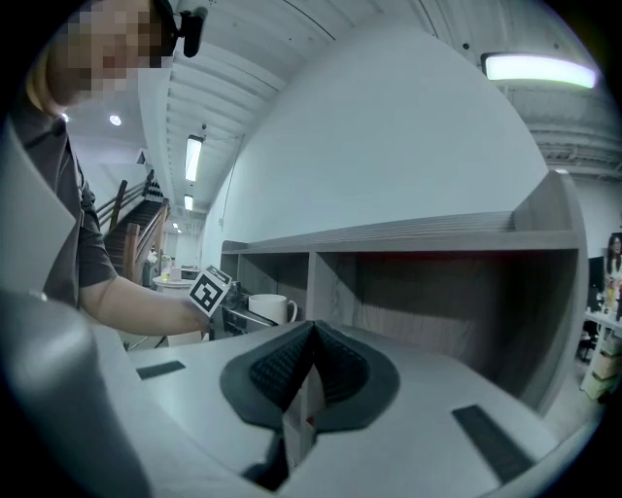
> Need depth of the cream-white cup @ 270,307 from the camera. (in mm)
around 271mm
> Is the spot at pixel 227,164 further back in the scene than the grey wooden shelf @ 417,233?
yes
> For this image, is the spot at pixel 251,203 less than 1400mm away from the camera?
yes
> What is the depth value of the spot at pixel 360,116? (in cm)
around 32.4cm
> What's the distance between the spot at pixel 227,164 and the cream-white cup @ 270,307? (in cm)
around 280.9cm
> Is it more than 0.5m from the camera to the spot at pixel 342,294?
no
